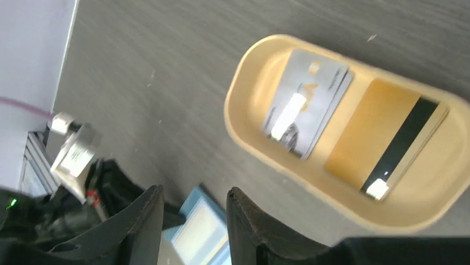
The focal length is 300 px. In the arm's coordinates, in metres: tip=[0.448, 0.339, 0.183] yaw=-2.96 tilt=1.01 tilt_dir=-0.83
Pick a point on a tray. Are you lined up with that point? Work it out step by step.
Tray: pixel (441, 172)
Where the gripper would land if lowered straight down: (313, 166)
Offset right in the picture ≈ 0.094 m
Offset up in the picture ≈ 0.002 m
Picture right, in the arm's axes = (cos(yaw), sin(yaw)) = (cos(-2.96), sin(-2.96)) = (-0.984, -0.181)
Picture up, in the arm's axes = (-sin(yaw), cos(yaw)) = (0.181, -0.984)
Move = offset right * picture right + offset up * picture up = 0.094 * (-0.984, -0.181) + 0.002 * (0.181, -0.984) = (-0.092, -0.019) m
Goal = tip + move = (0.448, 0.339) + (-0.092, -0.019) = (0.356, 0.320) m
Distance to move = sqrt((-0.092)^2 + (-0.019)^2) = 0.094 m
Lined up (within 0.02 m)? 0.094 >= 0.02, so no
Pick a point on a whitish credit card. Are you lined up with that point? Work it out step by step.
Whitish credit card: pixel (313, 73)
Where the gripper would land if lowered straight down: (313, 166)
Offset right in the picture ≈ 0.002 m
Offset up in the picture ≈ 0.083 m
Picture right, in the arm's axes = (cos(yaw), sin(yaw)) = (cos(-2.96), sin(-2.96)) = (-0.984, -0.181)
Picture up, in the arm's axes = (-sin(yaw), cos(yaw)) = (0.181, -0.984)
Move = offset right * picture right + offset up * picture up = 0.002 * (-0.984, -0.181) + 0.083 * (0.181, -0.984) = (0.013, -0.082) m
Goal = tip + move = (0.448, 0.339) + (0.013, -0.082) = (0.461, 0.257) m
Distance to move = sqrt(0.013^2 + (-0.082)^2) = 0.083 m
Lined up (within 0.02 m)? 0.083 >= 0.02, so no
